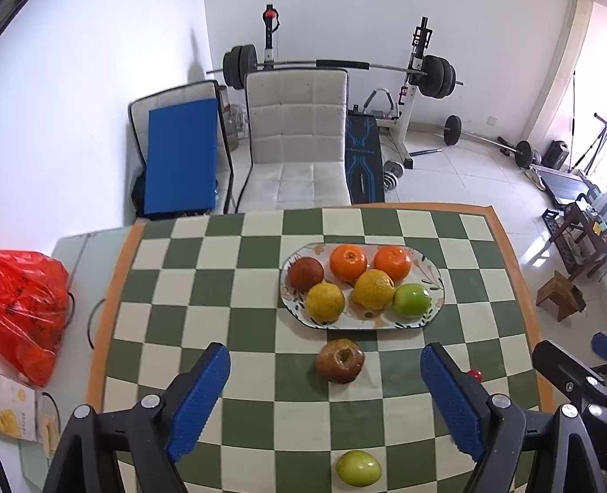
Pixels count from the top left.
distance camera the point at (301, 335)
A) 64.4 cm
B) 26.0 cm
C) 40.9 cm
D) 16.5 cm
C
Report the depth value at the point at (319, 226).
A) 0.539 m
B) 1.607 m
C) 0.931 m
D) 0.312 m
A
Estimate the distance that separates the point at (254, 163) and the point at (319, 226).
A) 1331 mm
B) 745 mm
B
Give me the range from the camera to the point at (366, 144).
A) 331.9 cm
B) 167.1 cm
B
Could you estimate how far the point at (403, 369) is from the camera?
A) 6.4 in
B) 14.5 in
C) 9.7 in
B
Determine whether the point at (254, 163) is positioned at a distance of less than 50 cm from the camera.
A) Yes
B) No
B
